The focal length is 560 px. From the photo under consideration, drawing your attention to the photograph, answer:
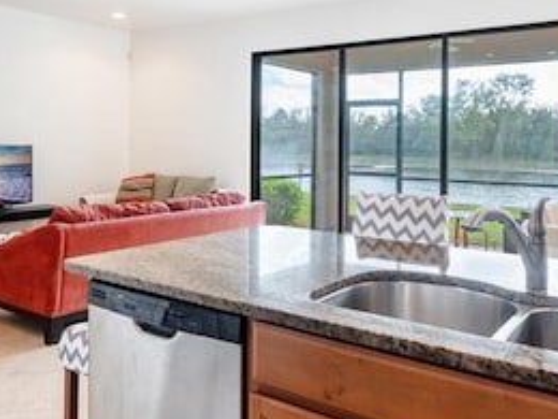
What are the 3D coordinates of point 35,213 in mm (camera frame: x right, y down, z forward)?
(-2603, 4, 6264)

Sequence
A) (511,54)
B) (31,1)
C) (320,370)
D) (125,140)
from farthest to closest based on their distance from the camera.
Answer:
(125,140) > (31,1) > (511,54) > (320,370)

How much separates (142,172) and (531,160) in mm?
4928

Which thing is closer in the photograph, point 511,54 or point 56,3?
point 511,54

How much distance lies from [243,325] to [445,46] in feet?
15.1

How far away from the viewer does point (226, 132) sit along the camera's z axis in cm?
693

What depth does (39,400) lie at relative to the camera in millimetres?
3037

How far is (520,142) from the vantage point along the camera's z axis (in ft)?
16.4

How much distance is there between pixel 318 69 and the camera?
6.28 meters

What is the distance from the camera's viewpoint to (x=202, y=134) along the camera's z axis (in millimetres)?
7121

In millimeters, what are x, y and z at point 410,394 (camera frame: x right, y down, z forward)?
(273, 368, 1189)

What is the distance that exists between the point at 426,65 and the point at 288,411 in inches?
187

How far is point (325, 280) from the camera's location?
1638mm

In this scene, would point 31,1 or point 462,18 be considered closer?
point 462,18

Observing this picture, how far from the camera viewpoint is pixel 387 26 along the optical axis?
5604 mm

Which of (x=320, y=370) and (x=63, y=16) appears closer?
(x=320, y=370)

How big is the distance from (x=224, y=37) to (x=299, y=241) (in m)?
5.21

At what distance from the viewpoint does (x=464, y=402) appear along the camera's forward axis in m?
1.12

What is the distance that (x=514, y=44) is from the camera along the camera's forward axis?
497 centimetres

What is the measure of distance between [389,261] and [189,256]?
66 centimetres

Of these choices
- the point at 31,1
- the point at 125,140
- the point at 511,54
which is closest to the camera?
the point at 511,54

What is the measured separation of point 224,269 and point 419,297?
605mm

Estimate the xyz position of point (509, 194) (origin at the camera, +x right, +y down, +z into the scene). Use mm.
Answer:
(2146, -160, 5133)
